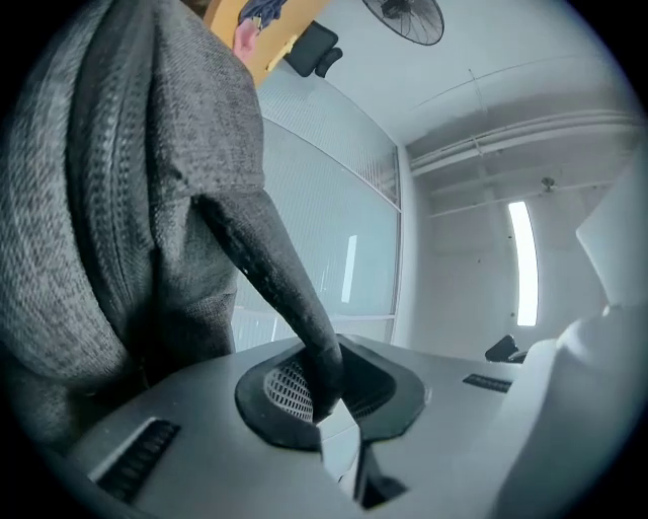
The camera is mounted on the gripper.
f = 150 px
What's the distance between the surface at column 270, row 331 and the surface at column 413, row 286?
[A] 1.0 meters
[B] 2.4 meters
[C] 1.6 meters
C
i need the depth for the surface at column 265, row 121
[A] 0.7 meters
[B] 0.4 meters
A
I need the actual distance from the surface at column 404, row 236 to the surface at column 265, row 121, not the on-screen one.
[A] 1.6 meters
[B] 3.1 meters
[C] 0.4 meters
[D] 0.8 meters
A
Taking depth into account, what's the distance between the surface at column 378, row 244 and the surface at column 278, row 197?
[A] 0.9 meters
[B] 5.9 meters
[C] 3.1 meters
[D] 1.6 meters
A
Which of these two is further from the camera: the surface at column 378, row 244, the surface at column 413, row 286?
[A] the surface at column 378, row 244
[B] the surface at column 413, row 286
B
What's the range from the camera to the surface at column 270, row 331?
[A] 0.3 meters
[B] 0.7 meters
B
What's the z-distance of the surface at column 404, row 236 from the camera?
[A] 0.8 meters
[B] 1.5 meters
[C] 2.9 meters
B
